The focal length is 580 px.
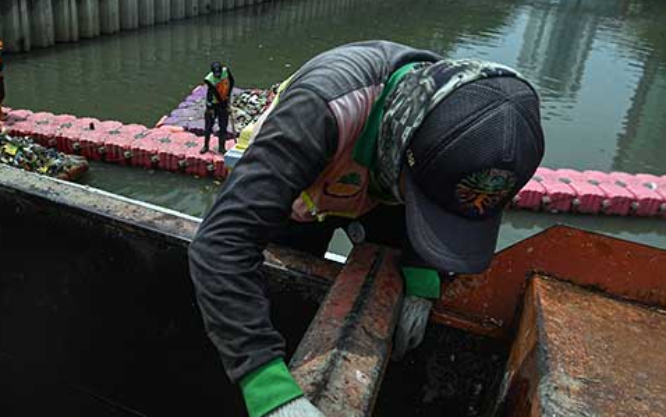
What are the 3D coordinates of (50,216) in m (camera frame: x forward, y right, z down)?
(2.34, -1.19, 0.03)

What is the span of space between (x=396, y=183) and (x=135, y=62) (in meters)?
13.0

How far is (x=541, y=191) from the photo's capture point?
7.43 m

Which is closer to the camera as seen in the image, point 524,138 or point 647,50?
point 524,138

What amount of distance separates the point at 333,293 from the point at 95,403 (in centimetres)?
161

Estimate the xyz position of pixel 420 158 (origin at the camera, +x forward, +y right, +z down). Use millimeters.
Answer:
(1562, 226, -135)

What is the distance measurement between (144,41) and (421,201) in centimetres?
1551

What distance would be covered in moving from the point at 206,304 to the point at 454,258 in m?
0.67

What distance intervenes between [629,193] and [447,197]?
22.7 ft

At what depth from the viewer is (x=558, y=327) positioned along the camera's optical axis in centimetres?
164

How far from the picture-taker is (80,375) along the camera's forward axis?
2.67m

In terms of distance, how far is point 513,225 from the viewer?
23.8 ft

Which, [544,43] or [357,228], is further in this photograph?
[544,43]

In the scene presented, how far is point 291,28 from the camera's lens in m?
19.7

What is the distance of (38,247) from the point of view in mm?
2437

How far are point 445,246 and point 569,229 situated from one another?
38cm

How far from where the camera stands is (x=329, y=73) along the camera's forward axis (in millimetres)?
1659

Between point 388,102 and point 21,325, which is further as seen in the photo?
point 21,325

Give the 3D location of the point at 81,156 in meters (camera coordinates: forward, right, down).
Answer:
(7.35, -3.31, -0.68)

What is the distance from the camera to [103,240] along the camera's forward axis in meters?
2.29

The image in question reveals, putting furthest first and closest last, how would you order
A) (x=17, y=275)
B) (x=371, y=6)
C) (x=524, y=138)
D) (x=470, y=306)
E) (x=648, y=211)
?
(x=371, y=6) → (x=648, y=211) → (x=17, y=275) → (x=470, y=306) → (x=524, y=138)

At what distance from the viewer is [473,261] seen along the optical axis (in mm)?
1640

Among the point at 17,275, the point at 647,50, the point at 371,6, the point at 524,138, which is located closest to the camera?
the point at 524,138
